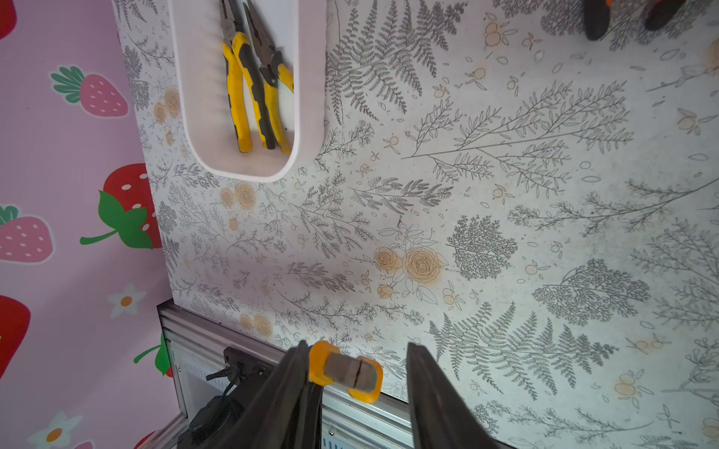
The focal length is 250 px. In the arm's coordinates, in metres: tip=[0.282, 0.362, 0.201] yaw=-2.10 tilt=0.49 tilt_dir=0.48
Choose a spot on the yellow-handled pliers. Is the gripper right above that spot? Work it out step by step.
Yellow-handled pliers: pixel (240, 64)
Where the gripper would land: (362, 351)
Error right in the image ≈ -0.220 m
Error up in the image ≈ 0.174 m
Image right, in the arm's axes = (cos(yaw), sin(yaw)) = (cos(-2.10), sin(-2.10)) = (-0.505, -0.863)
Image up, in the arm's axes = (-sin(yaw), cos(yaw)) = (0.863, -0.505)
Move = error right × image right + error up × image up = -0.220 × (-0.505, -0.863) + 0.174 × (0.863, -0.505) = (0.261, 0.102) m
New position = tip + move = (0.282, 0.362) + (0.261, 0.102) = (0.543, 0.464) m
Length of the move = √(0.261² + 0.102²) = 0.280 m
Lined up (within 0.02 m)? 0.280 ≥ 0.02, so no
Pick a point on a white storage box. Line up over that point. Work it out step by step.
White storage box: pixel (208, 139)
Where the gripper would land: (362, 351)
Error right in the image ≈ -0.261 m
Error up in the image ≈ 0.095 m
Image right, in the arm's axes = (cos(yaw), sin(yaw)) = (cos(-2.10), sin(-2.10)) = (-0.505, -0.863)
Image up, in the arm's axes = (-sin(yaw), cos(yaw)) = (0.863, -0.505)
Move = error right × image right + error up × image up = -0.261 × (-0.505, -0.863) + 0.095 × (0.863, -0.505) = (0.214, 0.177) m
New position = tip + move = (0.282, 0.362) + (0.214, 0.177) = (0.496, 0.539) m
Length of the move = √(0.214² + 0.177²) = 0.278 m
Lined up to begin with (within 0.02 m)? 0.278 ≥ 0.02, so no
